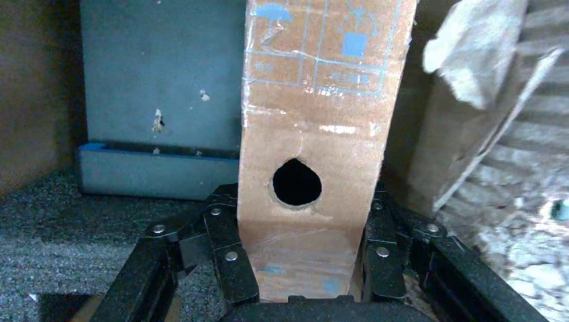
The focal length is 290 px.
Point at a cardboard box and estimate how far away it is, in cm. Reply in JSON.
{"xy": [327, 46], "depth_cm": 8.9}
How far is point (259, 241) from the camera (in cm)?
11.2
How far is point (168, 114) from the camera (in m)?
0.27
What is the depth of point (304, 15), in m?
0.09
